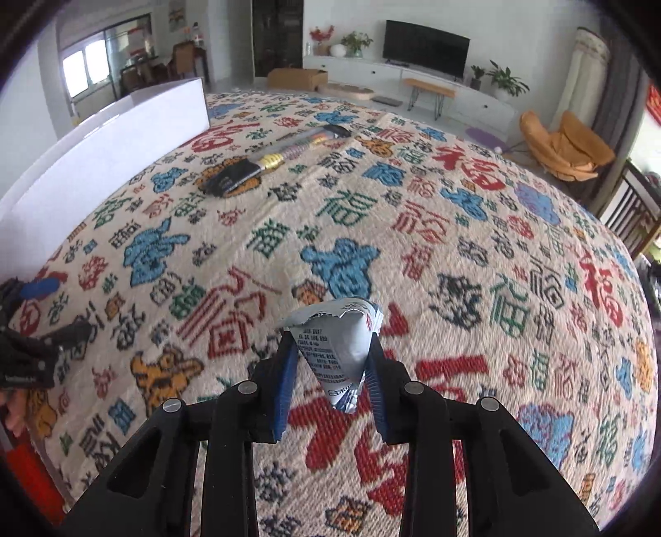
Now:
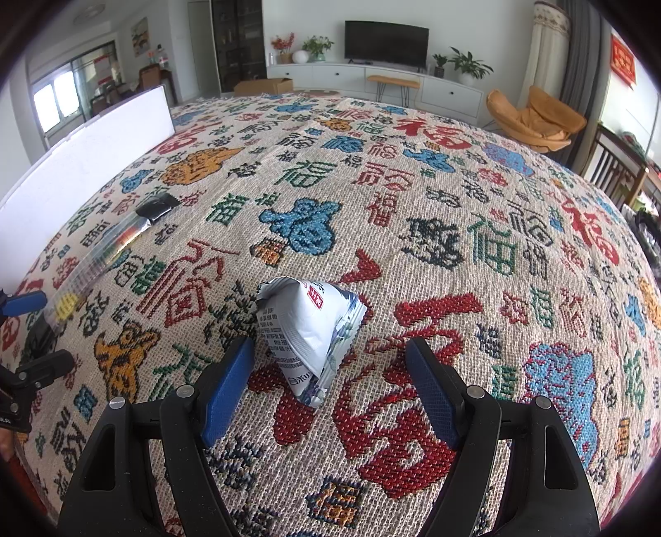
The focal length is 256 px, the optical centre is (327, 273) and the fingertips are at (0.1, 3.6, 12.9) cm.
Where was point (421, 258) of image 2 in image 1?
[445, 317]
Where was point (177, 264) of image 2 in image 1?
[218, 293]
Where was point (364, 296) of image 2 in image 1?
[391, 351]
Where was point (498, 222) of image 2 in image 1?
[518, 283]
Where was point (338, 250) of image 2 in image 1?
[373, 302]
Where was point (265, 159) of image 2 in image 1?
[306, 182]
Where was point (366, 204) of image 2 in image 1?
[403, 254]
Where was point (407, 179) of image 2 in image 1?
[443, 227]
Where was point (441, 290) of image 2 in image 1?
[457, 350]
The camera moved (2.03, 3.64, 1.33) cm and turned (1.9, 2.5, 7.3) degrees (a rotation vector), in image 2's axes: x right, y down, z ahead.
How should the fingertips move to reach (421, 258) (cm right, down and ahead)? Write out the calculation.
Same point in image 1: (445, 317)
Lens distortion: too large to triangulate
Depth ≈ 15.7 cm
Right of the camera ≈ 6.1 cm
Down from the camera ≈ -1.0 cm
From the fingertips = (right, down, depth) - fingertips = (6.1, -1.0, 15.7) - (0.1, 3.6, 12.9) = (6.0, -4.6, 2.8) cm
Between the fingers? no
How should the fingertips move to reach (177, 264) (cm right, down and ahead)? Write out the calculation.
Same point in image 1: (218, 293)
Lens distortion: noticeable, but triangulation still works here
With the camera's turn undone = (218, 293) rotated by (-1.9, -2.5, -7.3) degrees = (208, 317)
Shift in y = 317 - 264 = 53 px
Pixels from centre = 317 - 273 = 44 px
Depth = (focal length * move down - pixels from centre * move ahead) / shift = (256 * 3.64 - 44 * 1.33) / 53 = (931.84 - 58.52) / 53 = 873.32 / 53 = 16.5 cm
Right of the camera ≈ -11.0 cm
Down from the camera ≈ -0.6 cm
From the fingertips = (right, down, depth) - fingertips = (-11.0, -0.6, 16.5) - (0.1, 3.6, 12.9) = (-11.1, -4.2, 3.6) cm
Between the fingers? no
